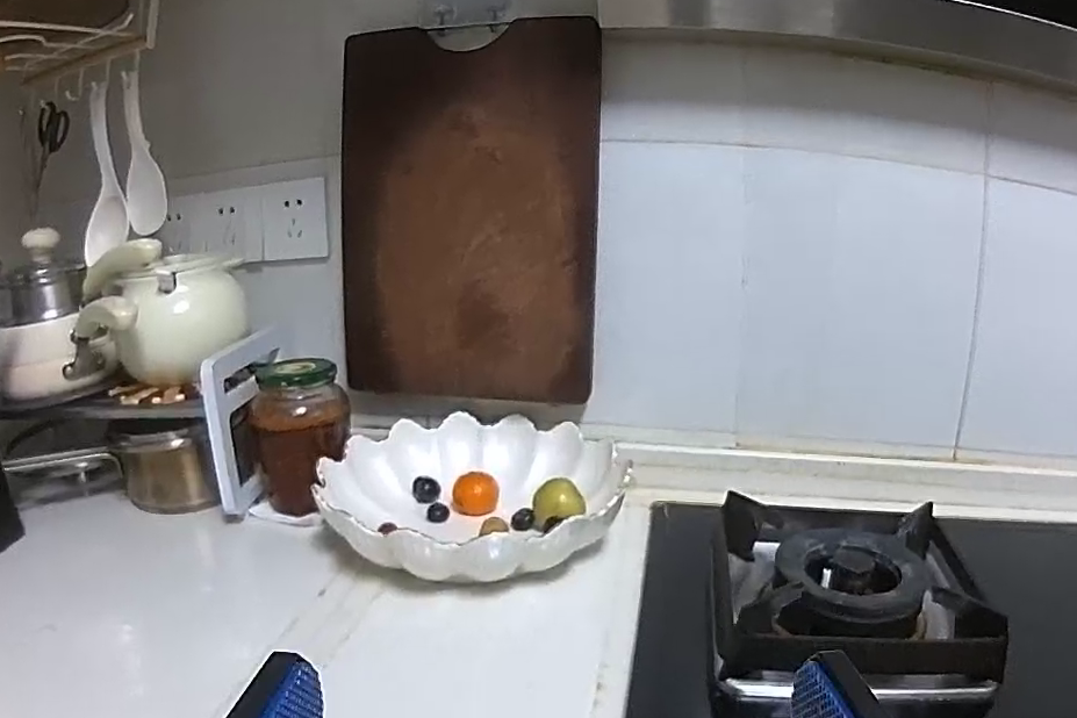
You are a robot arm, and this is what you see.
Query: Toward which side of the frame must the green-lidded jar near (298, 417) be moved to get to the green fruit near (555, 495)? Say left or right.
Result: right
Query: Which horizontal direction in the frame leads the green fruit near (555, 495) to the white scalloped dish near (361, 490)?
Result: left
